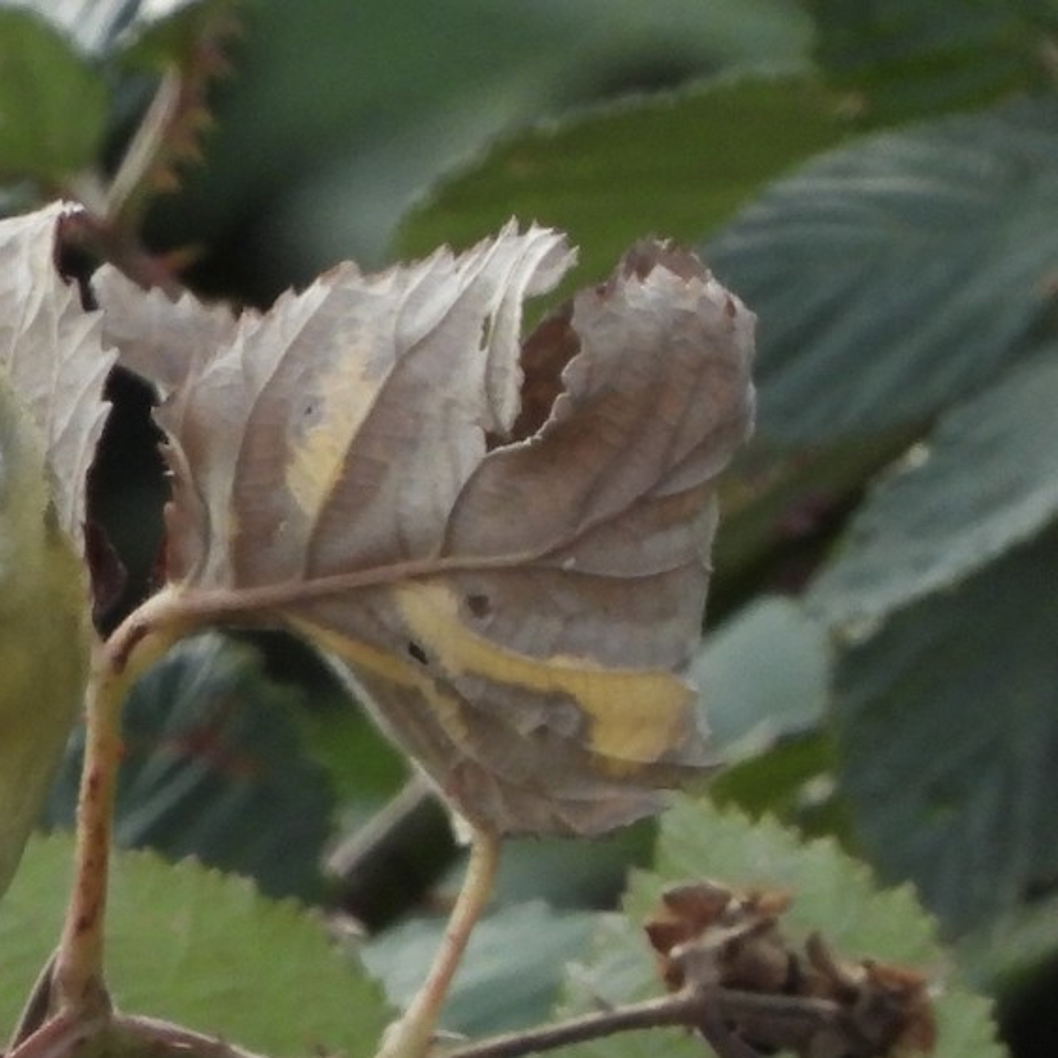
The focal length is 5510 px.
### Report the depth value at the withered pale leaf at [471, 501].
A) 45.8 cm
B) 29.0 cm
A) 45.8 cm

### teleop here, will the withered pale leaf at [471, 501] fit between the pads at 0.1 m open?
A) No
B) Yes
B) Yes

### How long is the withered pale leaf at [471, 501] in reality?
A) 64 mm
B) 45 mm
A) 64 mm

